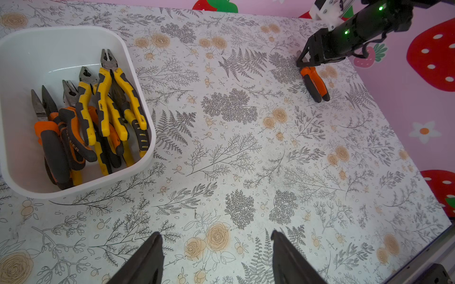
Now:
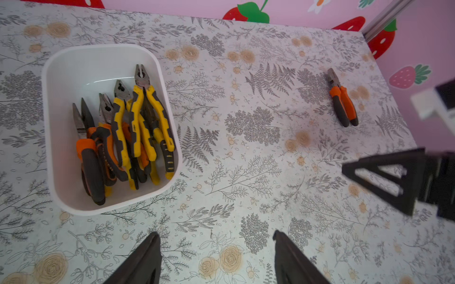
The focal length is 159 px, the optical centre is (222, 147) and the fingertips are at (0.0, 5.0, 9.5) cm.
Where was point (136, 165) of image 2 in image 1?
[108, 149]
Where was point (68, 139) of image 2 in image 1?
[27, 126]
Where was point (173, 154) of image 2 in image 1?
[146, 133]
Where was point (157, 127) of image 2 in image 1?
[128, 108]
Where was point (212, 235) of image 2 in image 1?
[196, 215]
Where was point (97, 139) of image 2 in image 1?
[61, 124]
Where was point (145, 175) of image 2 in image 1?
[118, 159]
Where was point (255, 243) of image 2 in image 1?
[242, 219]
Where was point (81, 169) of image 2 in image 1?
[43, 156]
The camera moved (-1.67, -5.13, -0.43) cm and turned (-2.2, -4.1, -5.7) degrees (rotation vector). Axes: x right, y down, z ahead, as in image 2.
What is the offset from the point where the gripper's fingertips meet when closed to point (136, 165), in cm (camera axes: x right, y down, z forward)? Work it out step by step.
Match in image 1: (108, 149)
Lens distortion: small
With the camera's turn undone = (108, 149) rotated by (2.2, 4.1, 5.7) degrees = (125, 133)
Shift in y = 133 - 165 = -32 px
Pixels from centre = 133 - 147 = -14 px
Depth = (focal length * move down - pixels from centre * move ahead) / shift = (159 * (-5.13) - (-14) * (-0.43)) / (-32) = (-815.67 - 6.02) / (-32) = -821.69 / (-32) = 25.7 cm
Right of the camera ~ -13.7 cm
Down from the camera ~ 2.8 cm
Offset = (right, down, depth) - fingertips = (-13.7, 2.8, 25.7) - (0.0, 5.0, 9.5) = (-13.7, -2.2, 16.2) cm
Between the fingers? no
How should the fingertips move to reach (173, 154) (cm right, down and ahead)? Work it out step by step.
Match in image 1: (146, 133)
Lens distortion: small
With the camera's turn undone = (146, 133) rotated by (2.2, 4.1, 5.7) degrees = (161, 121)
Shift in y = 121 - 154 = -33 px
Pixels from centre = 121 - 147 = -26 px
Depth = (focal length * move down - pixels from centre * move ahead) / shift = (159 * (-5.13) - (-26) * (-0.43)) / (-33) = (-815.67 - 11.18) / (-33) = -826.85 / (-33) = 25.1 cm
Right of the camera = (x - centre x) * depth / focal length = (173 - 222) * 25.1 / 159 = -7.7 cm
Down from the camera = (y - centre y) * depth / focal length = (154 - 147) * 25.1 / 159 = 1.1 cm
Offset = (right, down, depth) - fingertips = (-7.7, 1.1, 25.1) - (0.0, 5.0, 9.5) = (-7.7, -3.9, 15.6) cm
Between the fingers? no
